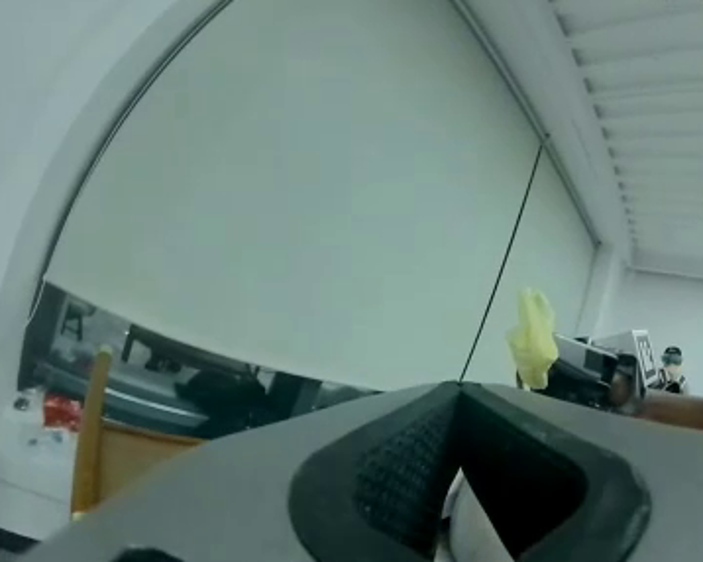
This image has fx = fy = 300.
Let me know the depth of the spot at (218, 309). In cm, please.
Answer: 89.3cm
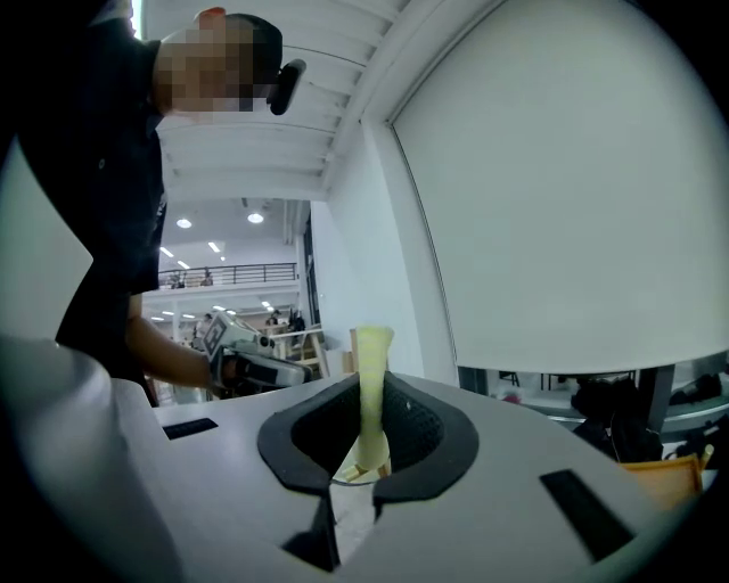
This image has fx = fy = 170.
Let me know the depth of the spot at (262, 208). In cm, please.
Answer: 444.1cm
